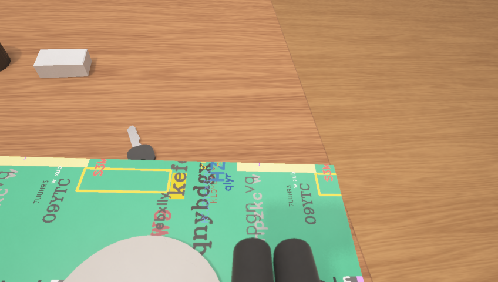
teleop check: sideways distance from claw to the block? 167 mm left
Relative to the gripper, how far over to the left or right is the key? 89 mm left
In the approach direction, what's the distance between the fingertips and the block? ~174 mm
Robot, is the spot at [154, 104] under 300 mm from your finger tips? yes
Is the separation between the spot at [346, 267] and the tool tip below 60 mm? no
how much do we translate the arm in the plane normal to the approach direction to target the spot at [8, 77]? 216 mm left / 34 mm up
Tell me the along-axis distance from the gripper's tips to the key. ~116 mm
